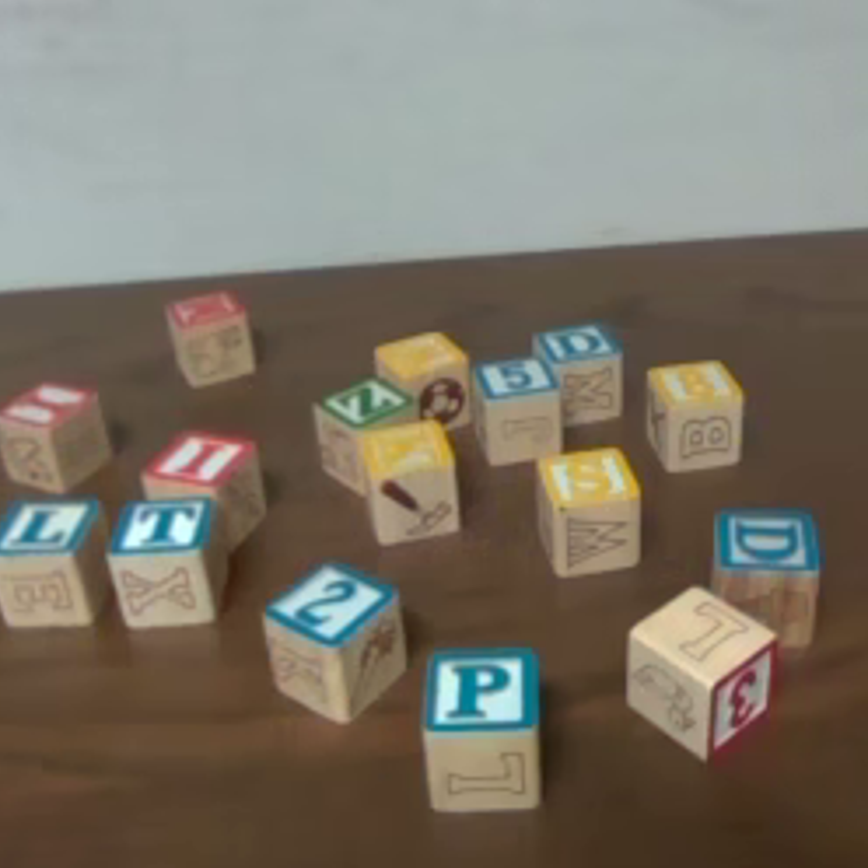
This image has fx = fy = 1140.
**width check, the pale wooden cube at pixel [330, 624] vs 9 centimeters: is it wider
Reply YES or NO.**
NO

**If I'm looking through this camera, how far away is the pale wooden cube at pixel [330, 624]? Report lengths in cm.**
32.5 centimeters

